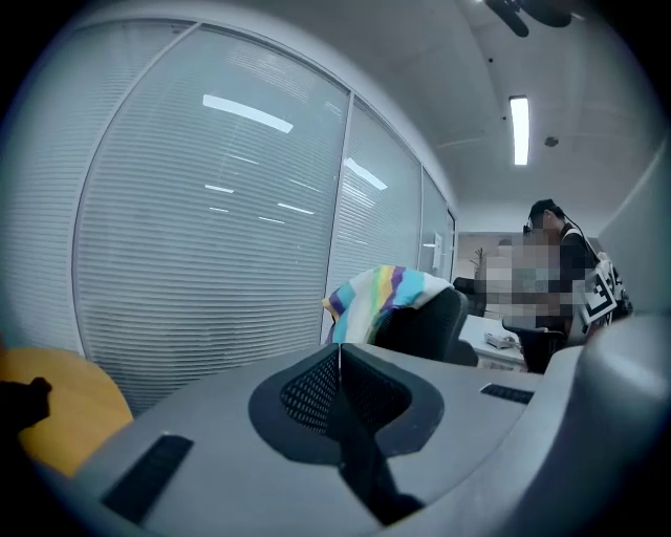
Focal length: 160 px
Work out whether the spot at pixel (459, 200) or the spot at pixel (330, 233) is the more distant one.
I'd go with the spot at pixel (459, 200).
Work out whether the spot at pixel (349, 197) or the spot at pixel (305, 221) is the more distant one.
I'd go with the spot at pixel (349, 197).
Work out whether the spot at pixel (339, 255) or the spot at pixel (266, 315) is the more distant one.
I'd go with the spot at pixel (339, 255).
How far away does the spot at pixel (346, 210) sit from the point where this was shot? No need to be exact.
The camera is 798 mm from the spot at pixel (346, 210).
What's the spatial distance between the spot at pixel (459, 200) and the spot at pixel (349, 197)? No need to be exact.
3358 mm
